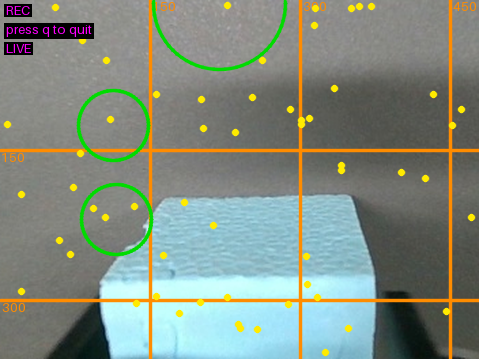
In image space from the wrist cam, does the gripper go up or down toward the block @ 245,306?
Up.
